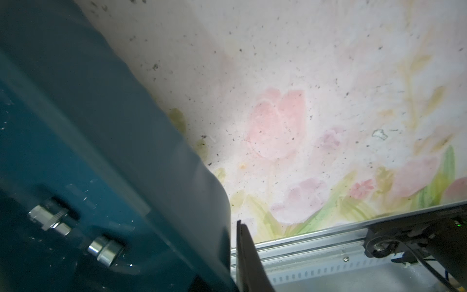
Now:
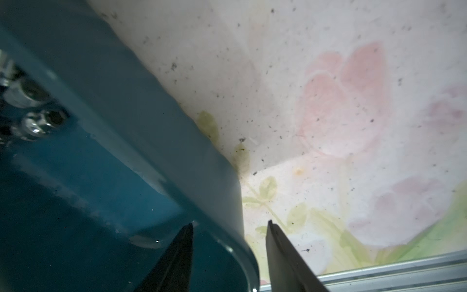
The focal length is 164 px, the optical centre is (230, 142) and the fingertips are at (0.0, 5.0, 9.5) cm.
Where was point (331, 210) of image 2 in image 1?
[260, 196]
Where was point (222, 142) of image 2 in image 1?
[187, 135]
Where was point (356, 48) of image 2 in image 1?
[289, 90]
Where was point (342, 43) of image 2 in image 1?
[282, 85]
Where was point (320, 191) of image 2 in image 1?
[255, 182]
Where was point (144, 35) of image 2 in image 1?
[132, 34]
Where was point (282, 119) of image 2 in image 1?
[236, 126]
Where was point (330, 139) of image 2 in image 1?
[266, 147]
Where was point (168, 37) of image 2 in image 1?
[154, 42]
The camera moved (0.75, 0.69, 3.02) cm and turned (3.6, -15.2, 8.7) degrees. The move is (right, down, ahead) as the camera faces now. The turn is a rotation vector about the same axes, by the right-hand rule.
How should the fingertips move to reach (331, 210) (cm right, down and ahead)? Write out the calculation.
Match in image 1: (260, 196)
Lens distortion: small, but non-square pixels can throw off triangulation
Depth by eye ≈ 13.8 cm
Right of the camera ≈ 8.5 cm
Down from the camera ≈ 5.4 cm
Offset = (right, down, depth) − fingertips = (8.5, 5.4, 13.8) − (0.0, 5.0, 9.5) = (8.5, 0.4, 4.3) cm
Would the fingertips close on that exact spot? no
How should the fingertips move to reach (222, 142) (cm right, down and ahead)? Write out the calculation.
Match in image 1: (187, 135)
Lens distortion: small
With the camera's turn undone = (187, 135) rotated by (-3.6, 15.2, -8.7) degrees = (232, 149)
Parallax in x = 232 − 222 = 10 px
Pixels from centre = 232 − 230 = 2 px
Depth = (focal length × move right − pixels from centre × move ahead) / parallax = (164 × 0.75 − 2 × 3.02) / 10 = (123 − 6.04) / 10 = 116.96 / 10 = 11.7 cm
Right of the camera = (x − centre x) × depth / focal length = (222 − 230) × 11.7 / 164 = -0.6 cm
Down from the camera = (y − centre y) × depth / focal length = (142 − 142) × 11.7 / 164 = 0.0 cm
Offset = (right, down, depth) − fingertips = (-0.6, 0.0, 11.7) − (0.0, 5.0, 9.5) = (-0.6, -5.0, 2.2) cm
Would the fingertips close on that exact spot? no
